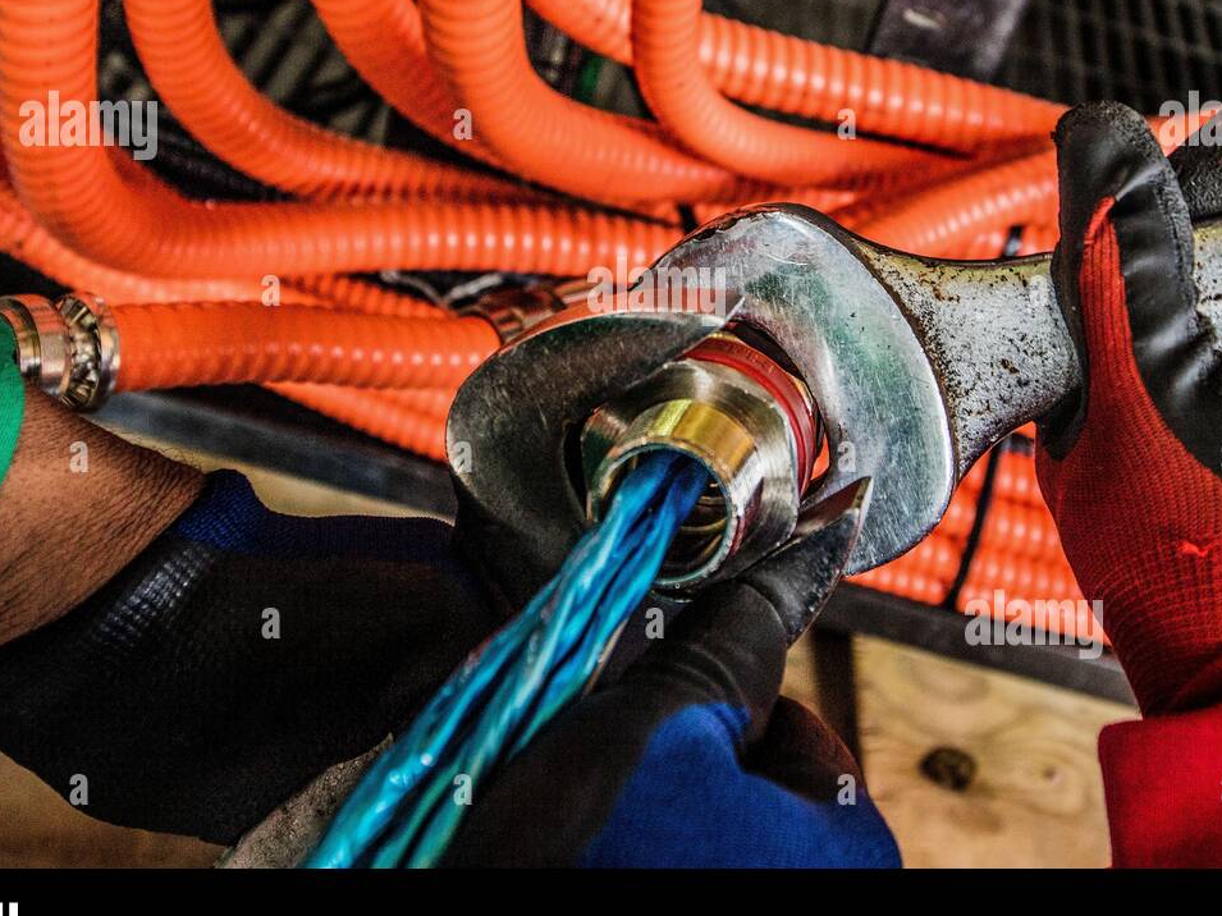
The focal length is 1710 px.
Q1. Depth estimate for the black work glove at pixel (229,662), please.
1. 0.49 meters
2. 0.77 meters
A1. 1. 0.49 meters

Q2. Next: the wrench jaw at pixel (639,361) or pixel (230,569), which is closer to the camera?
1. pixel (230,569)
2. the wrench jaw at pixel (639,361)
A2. 2. the wrench jaw at pixel (639,361)

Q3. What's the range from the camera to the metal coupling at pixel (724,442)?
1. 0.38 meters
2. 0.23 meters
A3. 1. 0.38 meters

